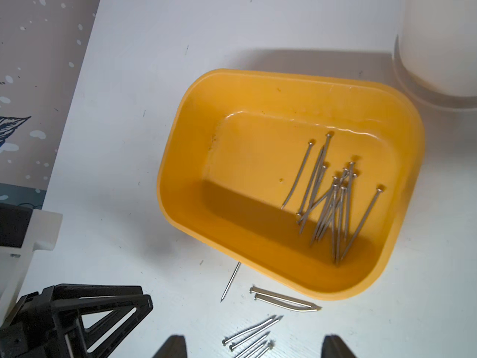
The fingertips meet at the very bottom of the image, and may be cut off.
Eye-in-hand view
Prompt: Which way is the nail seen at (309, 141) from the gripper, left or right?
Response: right

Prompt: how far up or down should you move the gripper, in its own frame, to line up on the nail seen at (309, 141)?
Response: up: 0.025 m

